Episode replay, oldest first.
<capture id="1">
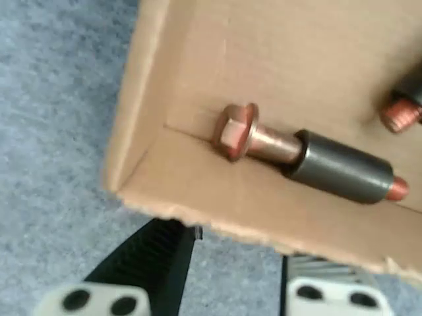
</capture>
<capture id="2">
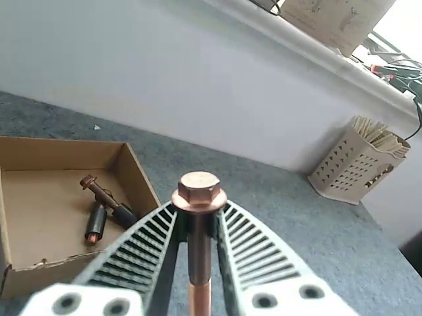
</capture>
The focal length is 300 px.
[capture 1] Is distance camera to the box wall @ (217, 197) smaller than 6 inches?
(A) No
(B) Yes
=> (B) Yes
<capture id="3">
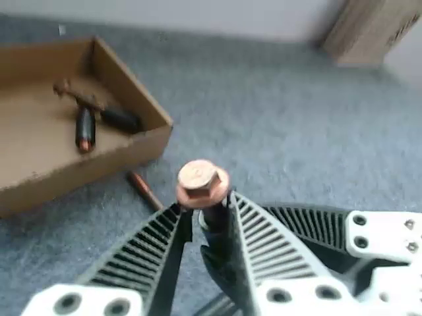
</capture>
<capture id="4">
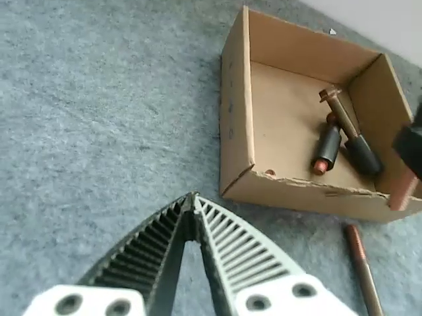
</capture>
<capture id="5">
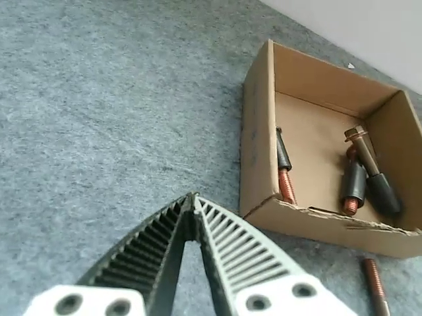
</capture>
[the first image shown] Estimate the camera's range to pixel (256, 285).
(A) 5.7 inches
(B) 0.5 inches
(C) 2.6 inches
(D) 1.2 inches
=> (A) 5.7 inches
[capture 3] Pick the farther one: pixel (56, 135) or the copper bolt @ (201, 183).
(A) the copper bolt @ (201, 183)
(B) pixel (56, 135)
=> (B) pixel (56, 135)
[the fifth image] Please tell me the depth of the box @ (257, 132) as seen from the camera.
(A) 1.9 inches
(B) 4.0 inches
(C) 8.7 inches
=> (C) 8.7 inches
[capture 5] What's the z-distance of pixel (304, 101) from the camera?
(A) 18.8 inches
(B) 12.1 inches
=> (B) 12.1 inches
